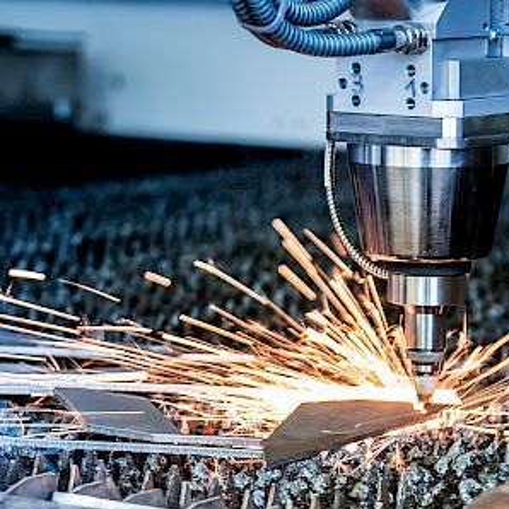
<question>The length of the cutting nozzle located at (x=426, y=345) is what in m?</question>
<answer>approximately 0.06m</answer>
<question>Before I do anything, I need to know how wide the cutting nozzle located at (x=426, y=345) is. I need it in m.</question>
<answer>approximately 0.02m</answer>
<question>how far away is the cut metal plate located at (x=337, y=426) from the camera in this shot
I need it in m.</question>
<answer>approximately 1.54m</answer>
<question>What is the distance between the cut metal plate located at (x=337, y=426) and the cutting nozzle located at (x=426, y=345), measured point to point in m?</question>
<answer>approximately 0.08m</answer>
